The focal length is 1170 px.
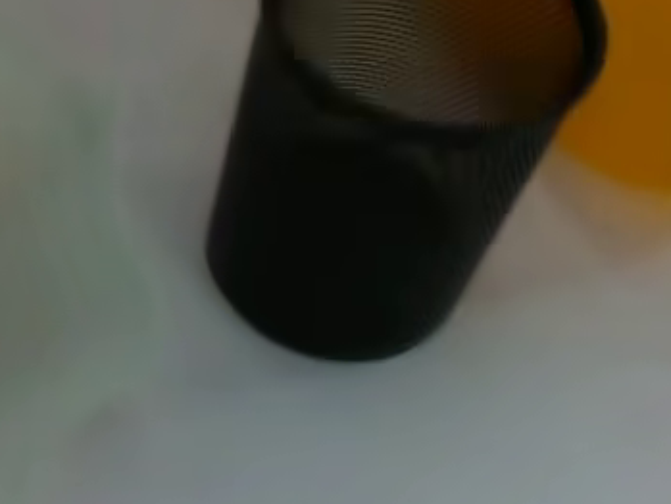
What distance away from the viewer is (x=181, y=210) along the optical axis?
35.5 centimetres

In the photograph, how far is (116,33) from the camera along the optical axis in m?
0.392

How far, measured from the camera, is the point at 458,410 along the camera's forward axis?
0.336 m

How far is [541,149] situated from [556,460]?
97 millimetres

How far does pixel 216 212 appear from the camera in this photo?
331 millimetres

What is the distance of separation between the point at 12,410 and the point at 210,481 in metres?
0.055

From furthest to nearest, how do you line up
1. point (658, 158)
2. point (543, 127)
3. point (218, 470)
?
point (658, 158)
point (218, 470)
point (543, 127)

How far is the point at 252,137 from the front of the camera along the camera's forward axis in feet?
0.955

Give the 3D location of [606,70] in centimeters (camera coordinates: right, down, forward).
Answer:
(8.1, -5.5, 36.1)

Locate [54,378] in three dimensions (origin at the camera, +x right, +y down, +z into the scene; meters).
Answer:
(-0.066, 0.030, 0.270)

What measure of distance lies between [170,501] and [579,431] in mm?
118

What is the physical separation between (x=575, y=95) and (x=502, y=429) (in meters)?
0.109

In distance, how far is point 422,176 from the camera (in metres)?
0.271

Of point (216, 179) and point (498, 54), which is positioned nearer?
point (498, 54)

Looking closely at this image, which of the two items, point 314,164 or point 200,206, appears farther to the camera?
point 200,206

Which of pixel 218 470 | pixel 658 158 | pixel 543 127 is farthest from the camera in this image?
pixel 658 158

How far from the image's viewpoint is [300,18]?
30.1cm

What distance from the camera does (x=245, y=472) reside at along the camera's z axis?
1.019ft

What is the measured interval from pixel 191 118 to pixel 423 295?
107mm

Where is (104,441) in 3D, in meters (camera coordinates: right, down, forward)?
(-0.061, 0.050, 0.307)

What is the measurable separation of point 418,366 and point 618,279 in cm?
7.6

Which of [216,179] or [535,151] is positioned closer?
[535,151]

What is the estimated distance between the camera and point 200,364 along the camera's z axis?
1.071ft
